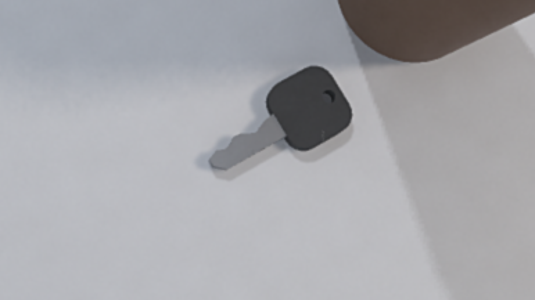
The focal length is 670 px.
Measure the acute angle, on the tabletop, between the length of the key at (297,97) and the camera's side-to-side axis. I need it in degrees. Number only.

32

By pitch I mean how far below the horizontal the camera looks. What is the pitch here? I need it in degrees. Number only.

71

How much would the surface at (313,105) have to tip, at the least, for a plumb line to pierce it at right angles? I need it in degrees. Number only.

0

